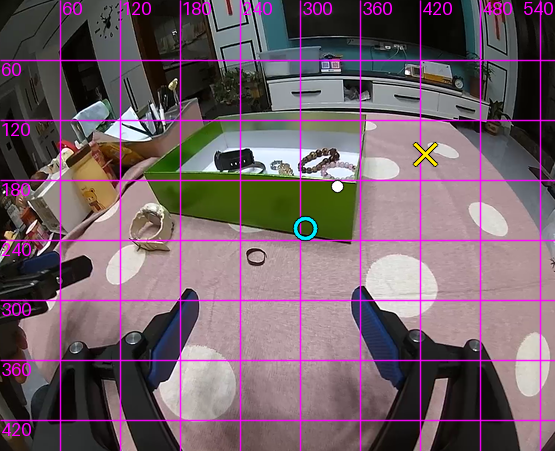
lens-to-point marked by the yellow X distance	342 mm
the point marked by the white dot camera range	186 mm
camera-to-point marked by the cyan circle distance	238 mm
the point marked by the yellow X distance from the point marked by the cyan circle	297 mm
